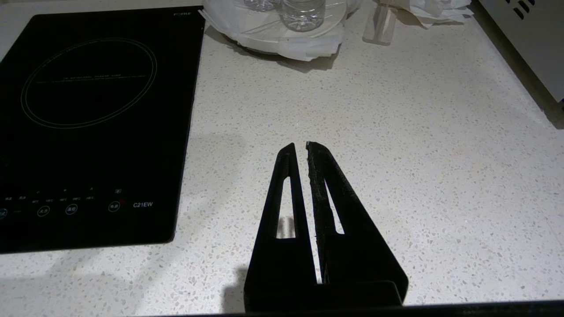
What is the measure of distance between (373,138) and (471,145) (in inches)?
4.82

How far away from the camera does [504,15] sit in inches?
16.90

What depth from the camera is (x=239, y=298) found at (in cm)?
26.2

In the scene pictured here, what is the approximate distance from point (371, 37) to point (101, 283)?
1.620 feet

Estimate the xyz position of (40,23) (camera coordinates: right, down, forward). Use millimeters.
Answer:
(-431, -243, 501)

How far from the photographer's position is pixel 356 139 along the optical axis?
0.363 metres

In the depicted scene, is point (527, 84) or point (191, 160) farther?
point (527, 84)

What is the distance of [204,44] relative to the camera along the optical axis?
469 mm

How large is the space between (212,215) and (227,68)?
0.237m

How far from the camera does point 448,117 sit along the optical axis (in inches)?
14.94

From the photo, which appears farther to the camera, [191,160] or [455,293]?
[191,160]

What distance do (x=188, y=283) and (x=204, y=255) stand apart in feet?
0.096

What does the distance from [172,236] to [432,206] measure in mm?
284

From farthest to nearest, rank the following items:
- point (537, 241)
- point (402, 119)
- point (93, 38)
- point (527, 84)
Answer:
point (93, 38) > point (527, 84) > point (402, 119) > point (537, 241)

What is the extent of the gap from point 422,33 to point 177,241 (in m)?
0.490

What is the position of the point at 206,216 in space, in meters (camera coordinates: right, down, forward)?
(-0.084, 0.062, 0.312)

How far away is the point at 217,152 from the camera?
356mm

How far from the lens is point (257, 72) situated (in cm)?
43.2

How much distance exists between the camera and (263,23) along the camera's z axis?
44.2 centimetres

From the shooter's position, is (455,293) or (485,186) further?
(485,186)

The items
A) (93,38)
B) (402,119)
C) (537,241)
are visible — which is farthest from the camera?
(93,38)

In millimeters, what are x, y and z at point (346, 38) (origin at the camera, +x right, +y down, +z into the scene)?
(106, -201, 467)

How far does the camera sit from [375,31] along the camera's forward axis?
0.470m
